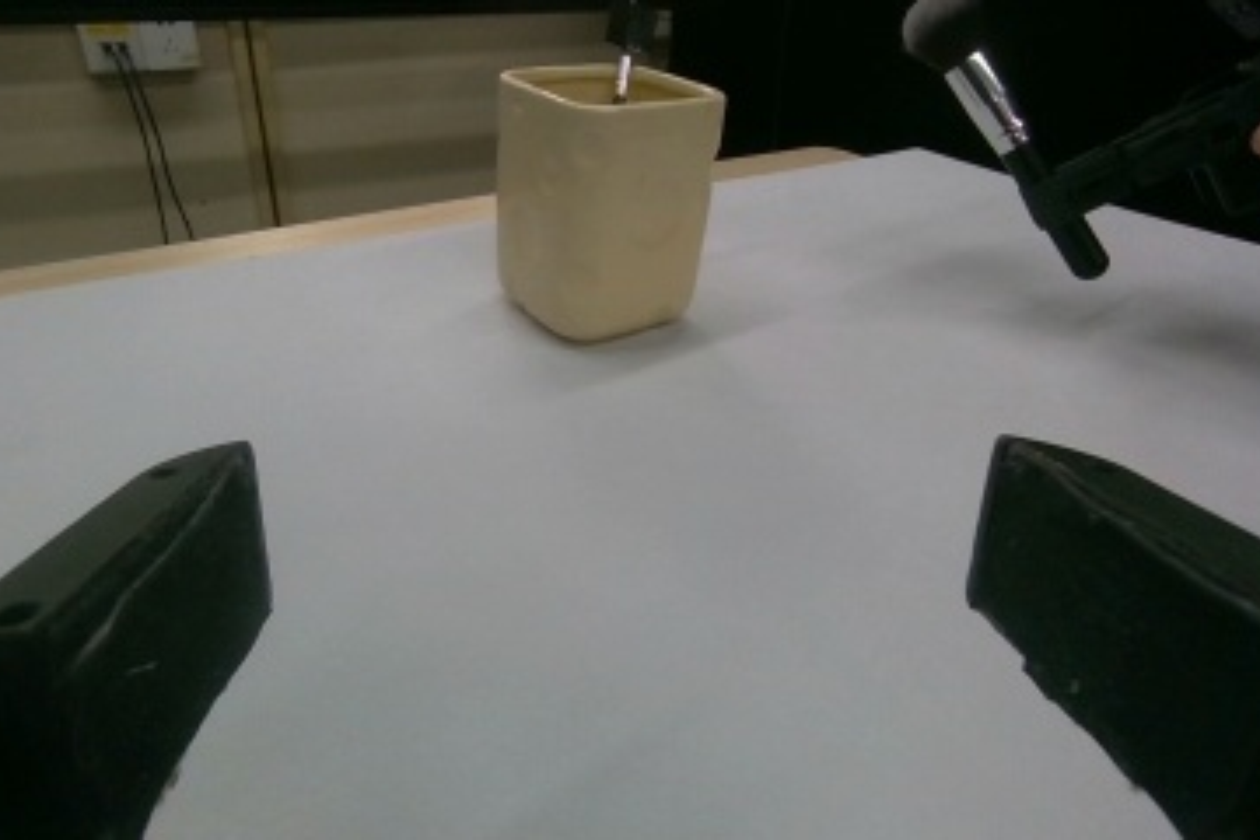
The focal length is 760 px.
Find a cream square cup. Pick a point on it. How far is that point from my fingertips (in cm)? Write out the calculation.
Where the fingertips would meet: at (608, 470), depth ≈ 11.4 cm
Cream square cup: at (600, 166), depth ≈ 30.6 cm
Ahead = object depth − fingertip depth = 30.6 − 11.4 = 19.2 cm
Right of the fingertips ≈ 1.3 cm
Down from the fingertips ≈ -11.0 cm
Distance = √(ahead² + right² + down²) = √(19.2² + 1.3² + (-11.0)²) = 22.2 cm
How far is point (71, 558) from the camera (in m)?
0.066
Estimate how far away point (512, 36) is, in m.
1.622
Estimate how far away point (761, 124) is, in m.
1.513
